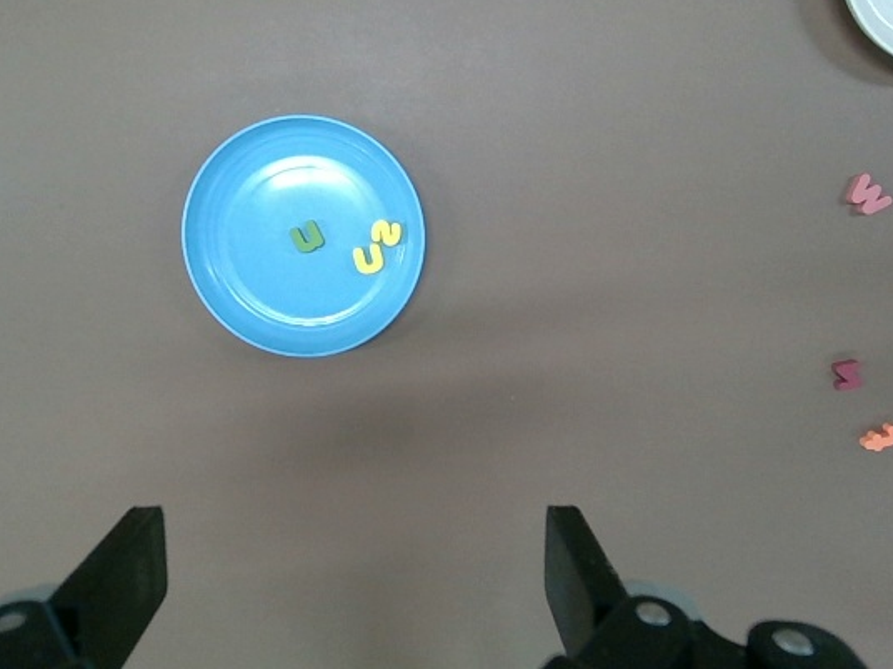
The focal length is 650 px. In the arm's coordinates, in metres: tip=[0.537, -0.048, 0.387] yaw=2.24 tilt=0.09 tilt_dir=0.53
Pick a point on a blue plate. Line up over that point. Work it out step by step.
Blue plate: at (302, 218)
Spot straight below the gripper: (391, 271)
Error right in the image ~ -0.074 m
Error up in the image ~ 0.045 m
Image right, in the arm's axes = (cos(yaw), sin(yaw)) = (cos(2.24), sin(2.24)) = (-0.620, 0.784)
Image up, in the arm's axes = (-sin(yaw), cos(yaw)) = (-0.784, -0.620)
Move = error right * image right + error up * image up = -0.074 * (-0.620, 0.784) + 0.045 * (-0.784, -0.620) = (0.011, -0.086) m
Target = tip + move = (0.537, -0.048) + (0.011, -0.086) = (0.548, -0.134) m
Length of the move = sqrt(0.011**2 + (-0.086)**2) = 0.087 m
Lined up before moving (within 0.02 m)? 0.087 >= 0.02, so no
